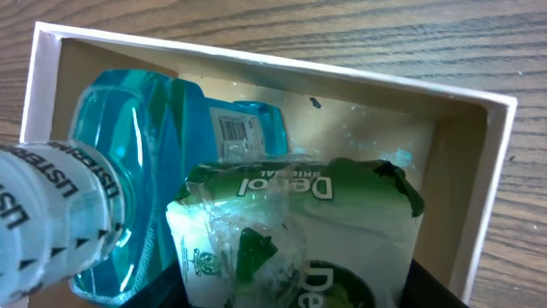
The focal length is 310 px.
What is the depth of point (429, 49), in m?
0.19
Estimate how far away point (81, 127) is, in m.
0.09
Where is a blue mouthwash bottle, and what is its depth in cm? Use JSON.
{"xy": [159, 128], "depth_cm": 9.7}
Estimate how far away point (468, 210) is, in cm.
10.6
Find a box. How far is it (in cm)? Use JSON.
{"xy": [432, 126], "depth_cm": 19.1}
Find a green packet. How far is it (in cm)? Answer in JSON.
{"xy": [346, 204], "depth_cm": 6.3}
